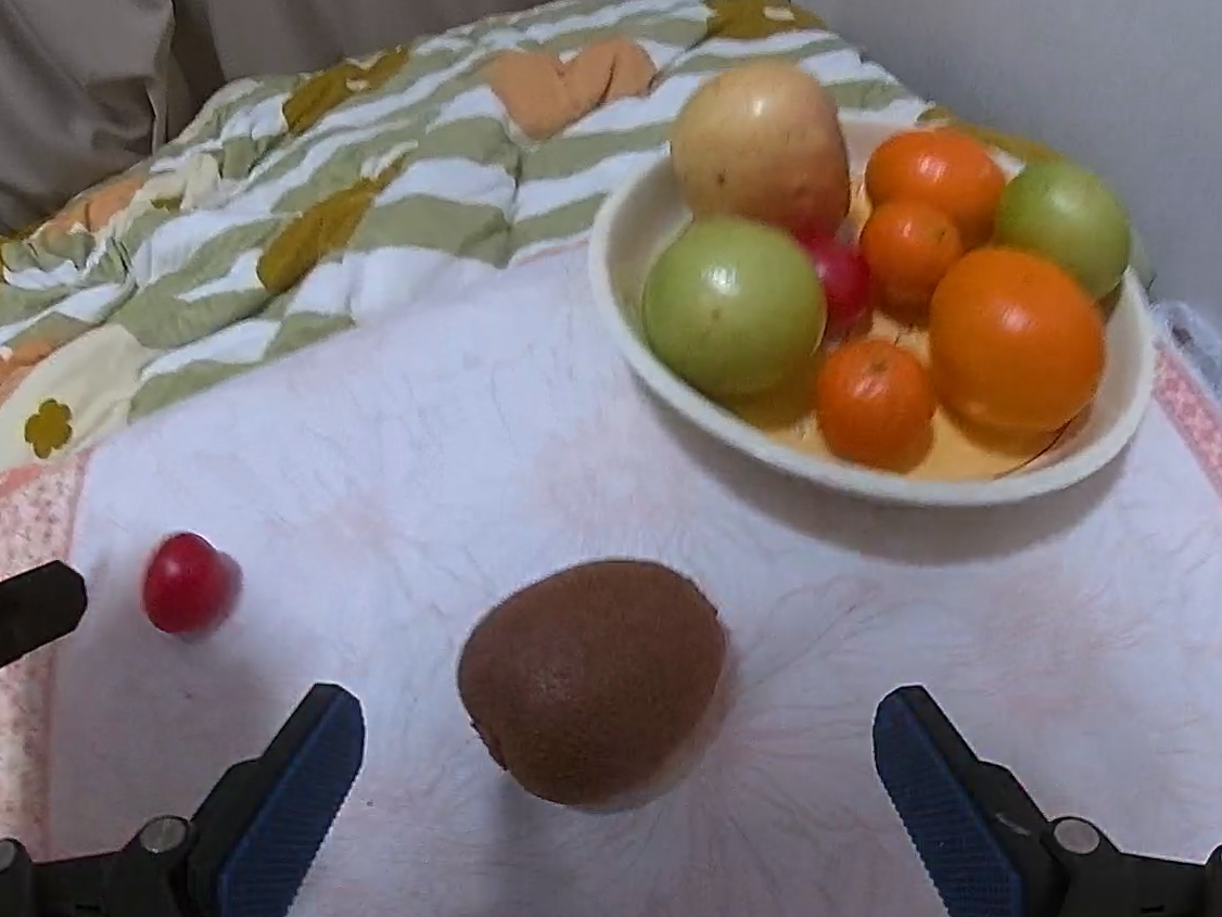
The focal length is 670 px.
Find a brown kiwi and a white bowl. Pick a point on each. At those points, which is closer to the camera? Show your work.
Brown kiwi: at (589, 673), depth ≈ 13.8 cm
White bowl: at (644, 212), depth ≈ 23.2 cm
Depths: 13.8 < 23.2
Answer: brown kiwi
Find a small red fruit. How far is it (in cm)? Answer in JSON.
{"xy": [186, 589], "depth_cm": 18.7}
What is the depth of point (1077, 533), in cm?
17.4
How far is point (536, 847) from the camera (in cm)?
15.4
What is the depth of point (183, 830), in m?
0.066
